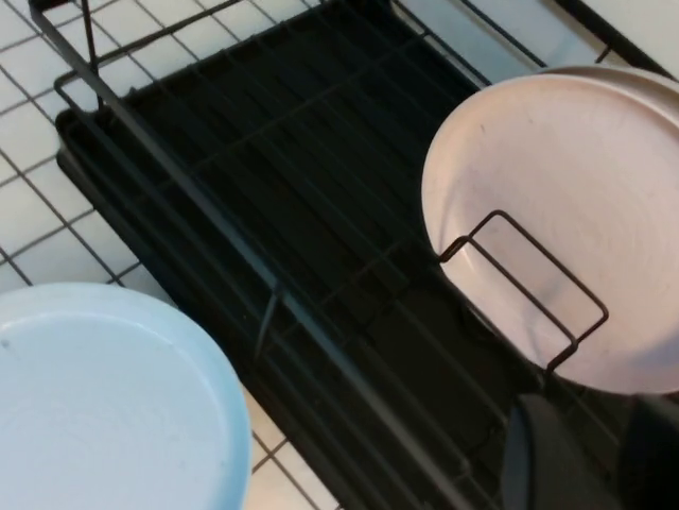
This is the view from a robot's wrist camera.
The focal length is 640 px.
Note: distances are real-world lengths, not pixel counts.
How far would I have to move to get from point 377,181 to point 381,152 in a straight line? Roughly is fine.
3 cm

At which pixel can you see a plate, and how far away, in cm?
562,214, 40 cm

Which has the larger distance to the camera, the rack at 264,159 or point 126,378?
The rack at 264,159

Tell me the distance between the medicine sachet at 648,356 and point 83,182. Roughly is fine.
Not found

depth check: point 363,269 beyond point 673,102? (yes/no)
Yes

